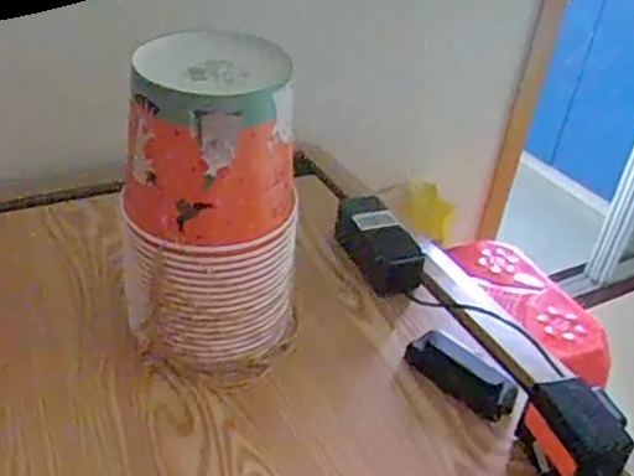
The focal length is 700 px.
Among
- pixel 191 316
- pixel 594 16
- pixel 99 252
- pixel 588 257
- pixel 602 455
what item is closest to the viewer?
pixel 602 455

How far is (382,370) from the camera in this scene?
2.237ft

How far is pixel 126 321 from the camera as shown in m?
0.69

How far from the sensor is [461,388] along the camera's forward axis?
0.66m

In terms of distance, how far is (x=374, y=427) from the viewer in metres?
0.63

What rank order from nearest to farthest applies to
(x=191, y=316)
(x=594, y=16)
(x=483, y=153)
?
1. (x=191, y=316)
2. (x=483, y=153)
3. (x=594, y=16)

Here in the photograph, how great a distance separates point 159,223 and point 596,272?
2000 millimetres

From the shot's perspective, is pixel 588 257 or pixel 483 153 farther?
pixel 588 257

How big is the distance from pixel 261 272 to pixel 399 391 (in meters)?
0.17

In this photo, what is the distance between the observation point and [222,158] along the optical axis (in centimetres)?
54.6

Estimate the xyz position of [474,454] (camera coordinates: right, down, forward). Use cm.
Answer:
(13.6, 18.7, 60.8)

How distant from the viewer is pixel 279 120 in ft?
1.84

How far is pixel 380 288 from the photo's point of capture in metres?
0.78

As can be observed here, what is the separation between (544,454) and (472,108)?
42.98 inches

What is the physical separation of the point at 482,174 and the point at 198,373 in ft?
3.51

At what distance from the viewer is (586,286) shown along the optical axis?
92.43 inches

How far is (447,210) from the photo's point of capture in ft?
4.36

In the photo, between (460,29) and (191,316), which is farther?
(460,29)

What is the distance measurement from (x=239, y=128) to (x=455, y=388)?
0.32 m

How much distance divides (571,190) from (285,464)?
203.2 centimetres

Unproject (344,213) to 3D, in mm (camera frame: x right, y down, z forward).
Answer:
(33, -29, 844)

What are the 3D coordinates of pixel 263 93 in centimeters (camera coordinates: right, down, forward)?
(-4.2, -11.3, 54.2)
